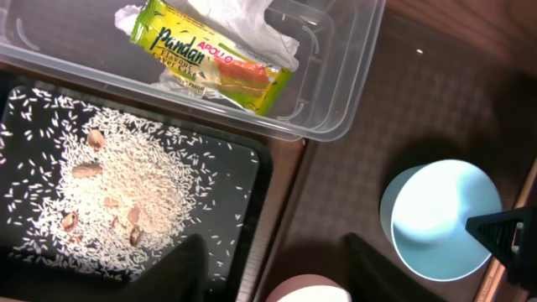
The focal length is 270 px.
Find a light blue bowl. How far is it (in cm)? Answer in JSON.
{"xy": [442, 192], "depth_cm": 31.0}
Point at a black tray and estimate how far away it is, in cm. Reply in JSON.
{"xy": [248, 176], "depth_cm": 29.0}
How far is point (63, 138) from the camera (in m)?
0.27
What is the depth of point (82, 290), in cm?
27.2
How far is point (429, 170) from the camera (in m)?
0.29
